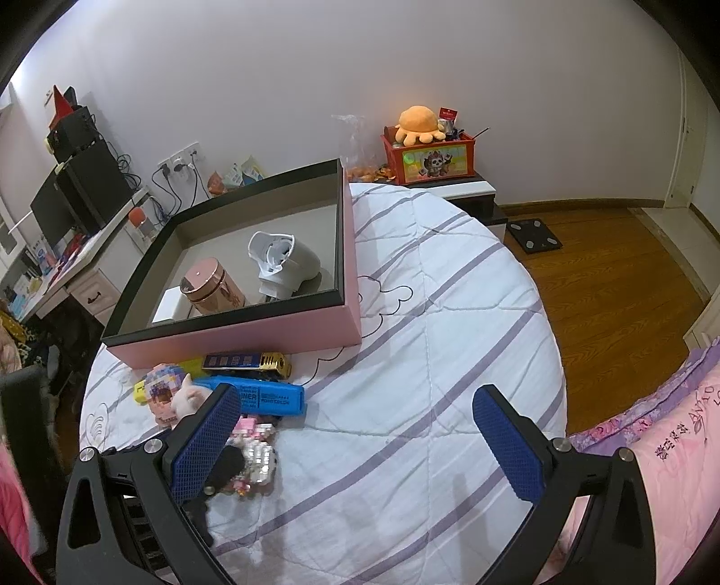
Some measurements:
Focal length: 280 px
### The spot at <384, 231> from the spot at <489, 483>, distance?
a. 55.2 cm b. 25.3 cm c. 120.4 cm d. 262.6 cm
b

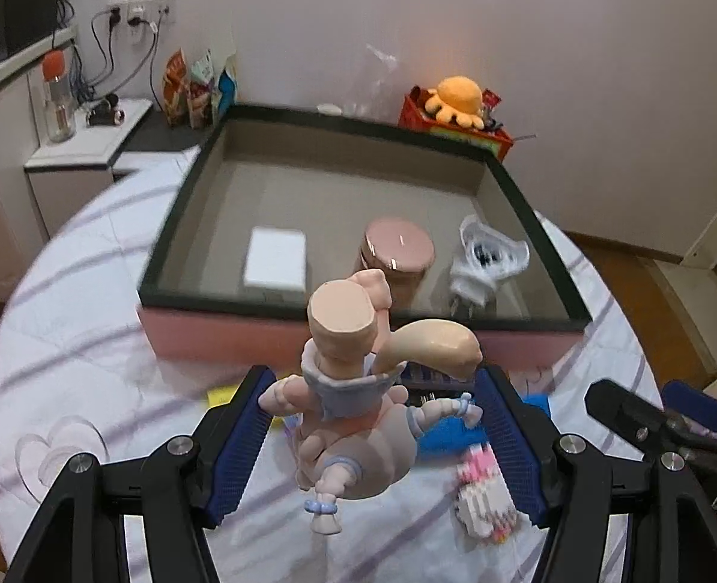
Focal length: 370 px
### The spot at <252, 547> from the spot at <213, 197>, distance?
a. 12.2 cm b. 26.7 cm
b

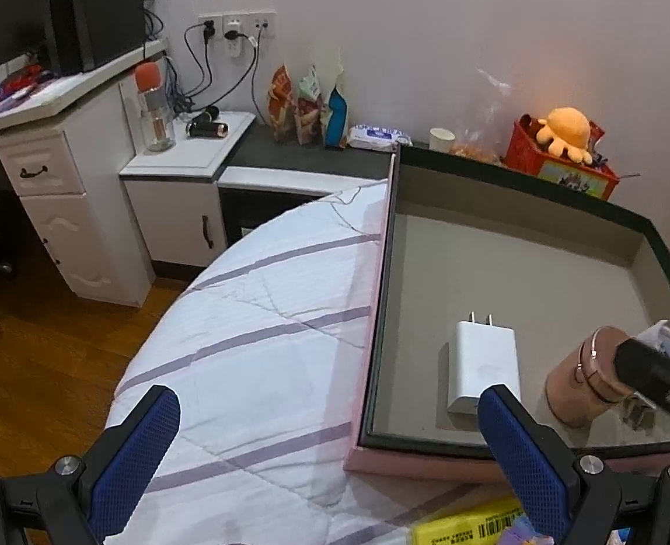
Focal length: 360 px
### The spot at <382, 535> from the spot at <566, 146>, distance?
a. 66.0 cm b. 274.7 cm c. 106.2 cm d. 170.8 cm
c

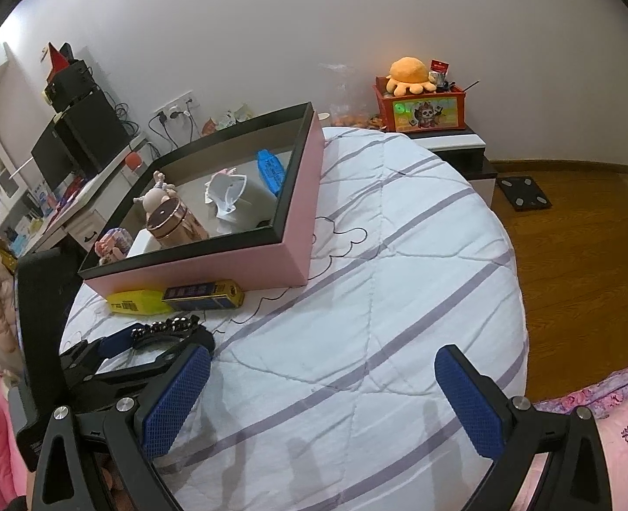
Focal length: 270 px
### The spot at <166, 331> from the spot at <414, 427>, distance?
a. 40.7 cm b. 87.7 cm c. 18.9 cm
c

